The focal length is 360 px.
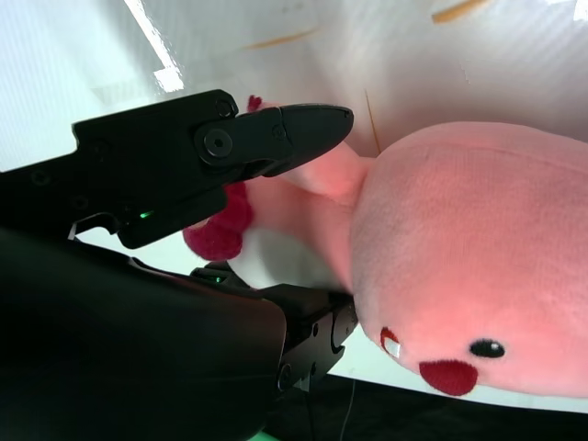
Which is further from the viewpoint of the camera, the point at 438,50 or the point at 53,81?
the point at 53,81

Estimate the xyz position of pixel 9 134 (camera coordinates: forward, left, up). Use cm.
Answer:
(28.2, 22.6, 7.0)

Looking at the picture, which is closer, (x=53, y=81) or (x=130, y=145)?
(x=130, y=145)

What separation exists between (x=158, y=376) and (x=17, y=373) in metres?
0.020

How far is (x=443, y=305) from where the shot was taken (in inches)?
4.18

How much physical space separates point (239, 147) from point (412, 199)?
0.057m

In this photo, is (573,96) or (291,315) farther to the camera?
(573,96)

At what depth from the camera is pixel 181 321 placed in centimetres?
6.5

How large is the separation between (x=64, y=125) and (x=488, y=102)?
26.4 cm

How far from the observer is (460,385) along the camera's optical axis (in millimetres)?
103

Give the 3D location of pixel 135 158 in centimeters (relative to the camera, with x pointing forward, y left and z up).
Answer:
(7.3, 3.2, 1.3)

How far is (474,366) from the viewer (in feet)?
0.335

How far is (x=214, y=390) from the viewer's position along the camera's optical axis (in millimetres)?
71

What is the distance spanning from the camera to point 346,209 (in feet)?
0.458

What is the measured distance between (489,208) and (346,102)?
92 mm

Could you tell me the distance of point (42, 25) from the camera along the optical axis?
0.639ft

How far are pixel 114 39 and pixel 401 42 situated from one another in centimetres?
14.6

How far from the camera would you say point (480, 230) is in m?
0.103

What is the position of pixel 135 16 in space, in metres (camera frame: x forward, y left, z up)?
(0.174, 0.078, 0.100)

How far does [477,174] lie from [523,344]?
0.050m

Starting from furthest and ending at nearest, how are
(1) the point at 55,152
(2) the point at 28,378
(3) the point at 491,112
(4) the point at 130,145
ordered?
(1) the point at 55,152
(3) the point at 491,112
(4) the point at 130,145
(2) the point at 28,378

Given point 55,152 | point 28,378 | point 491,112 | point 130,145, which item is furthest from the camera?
point 55,152

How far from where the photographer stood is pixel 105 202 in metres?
0.070
